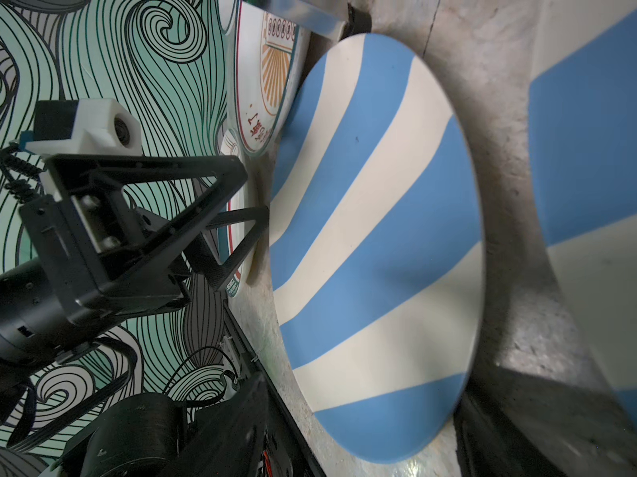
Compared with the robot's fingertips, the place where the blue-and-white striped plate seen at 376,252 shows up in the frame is higher.
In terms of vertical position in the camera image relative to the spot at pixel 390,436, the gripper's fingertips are further up.
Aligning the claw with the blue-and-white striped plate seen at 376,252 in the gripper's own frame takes 0.4 in to the right and 1.1 in up.
